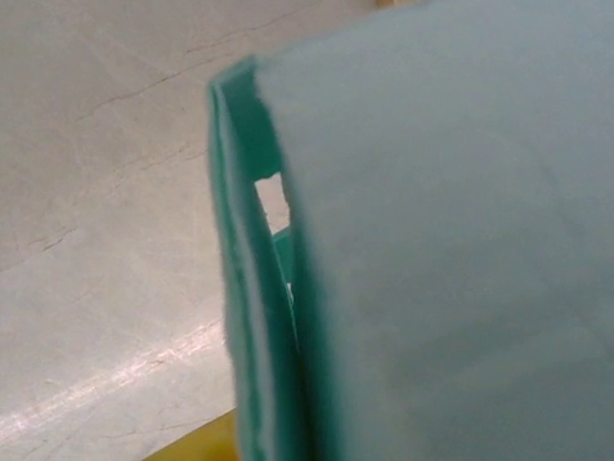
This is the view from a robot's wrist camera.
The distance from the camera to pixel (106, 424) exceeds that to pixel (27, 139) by 4.9 cm.
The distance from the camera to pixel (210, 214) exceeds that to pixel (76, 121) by 4.0 cm.
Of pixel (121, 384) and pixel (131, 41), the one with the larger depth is pixel (121, 384).
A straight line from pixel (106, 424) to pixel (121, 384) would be 2.2 cm long.
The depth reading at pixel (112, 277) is 23.5 cm.
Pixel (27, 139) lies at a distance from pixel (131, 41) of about 5.8 cm.
